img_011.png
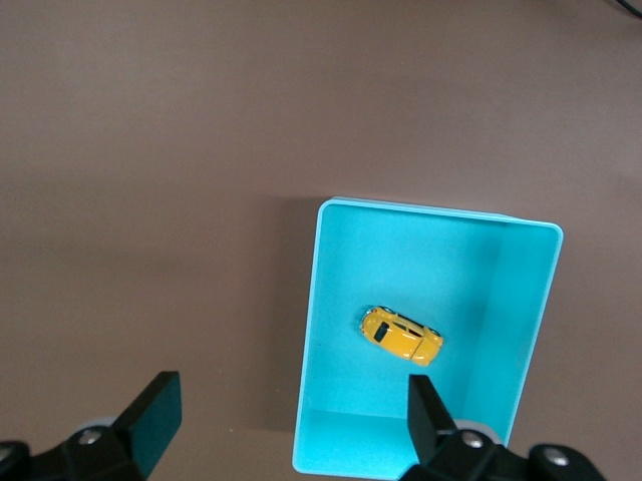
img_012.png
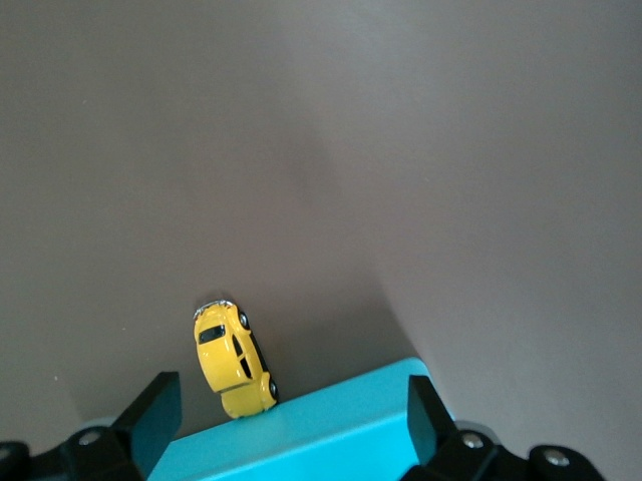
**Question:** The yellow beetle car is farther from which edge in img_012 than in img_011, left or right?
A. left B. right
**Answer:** B. right

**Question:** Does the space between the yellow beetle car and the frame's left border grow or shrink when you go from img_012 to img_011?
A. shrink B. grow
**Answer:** B. grow

